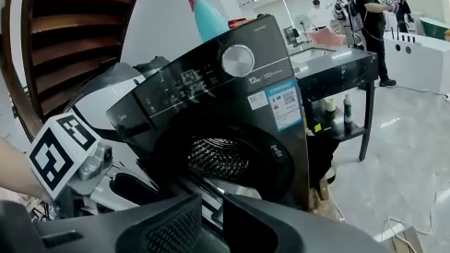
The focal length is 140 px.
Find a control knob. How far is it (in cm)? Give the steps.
Position in the image: (237, 59)
Edges: (238, 44), (238, 77)
Span in pixels = 77 - 44 = 33 px
Actual span: about 6.3 cm
Depth = focal length * actual span / span in pixels = 140 * 6.3 / 33 = 26.7 cm
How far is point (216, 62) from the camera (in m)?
0.274
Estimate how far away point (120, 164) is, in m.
0.744
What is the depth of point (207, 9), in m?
0.311
